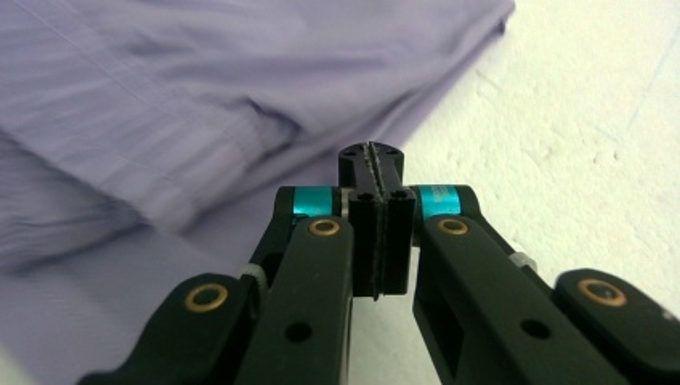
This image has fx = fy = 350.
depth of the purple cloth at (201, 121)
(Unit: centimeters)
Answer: 10.7
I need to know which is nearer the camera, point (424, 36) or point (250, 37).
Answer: point (250, 37)
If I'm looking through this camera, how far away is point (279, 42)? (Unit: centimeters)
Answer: 13.1
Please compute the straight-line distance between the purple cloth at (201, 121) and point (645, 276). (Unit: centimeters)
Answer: 16.0
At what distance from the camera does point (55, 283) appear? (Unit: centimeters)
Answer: 10.0
